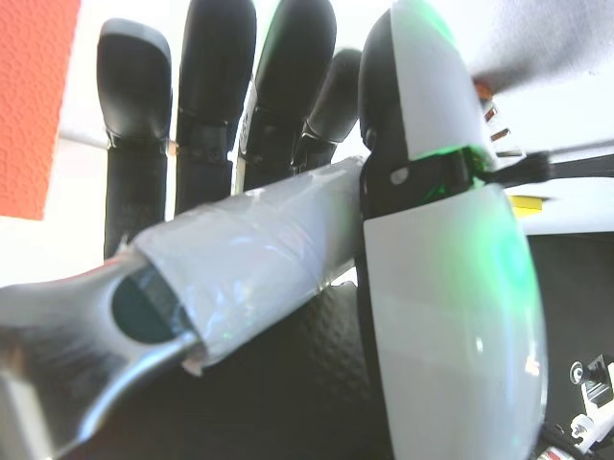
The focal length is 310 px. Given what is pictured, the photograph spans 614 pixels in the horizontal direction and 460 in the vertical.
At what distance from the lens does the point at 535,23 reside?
0.126 metres

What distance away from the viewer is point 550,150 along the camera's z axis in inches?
9.38

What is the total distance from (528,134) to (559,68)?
7.2 cm

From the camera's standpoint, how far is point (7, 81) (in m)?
0.119

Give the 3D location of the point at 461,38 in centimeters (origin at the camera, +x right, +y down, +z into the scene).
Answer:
(7.2, -9.4, 13.9)

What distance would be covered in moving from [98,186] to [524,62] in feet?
1.212

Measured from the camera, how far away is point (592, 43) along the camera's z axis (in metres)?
0.134

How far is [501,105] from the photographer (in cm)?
18.7

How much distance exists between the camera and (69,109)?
0.226 meters

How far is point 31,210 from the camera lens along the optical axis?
0.423 ft

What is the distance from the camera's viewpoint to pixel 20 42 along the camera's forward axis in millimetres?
119

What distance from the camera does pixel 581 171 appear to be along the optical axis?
22.9 cm

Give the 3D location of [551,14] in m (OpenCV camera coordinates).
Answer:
(0.101, -0.094, 0.121)

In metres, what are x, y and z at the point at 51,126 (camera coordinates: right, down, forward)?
(-0.117, -0.051, 0.132)
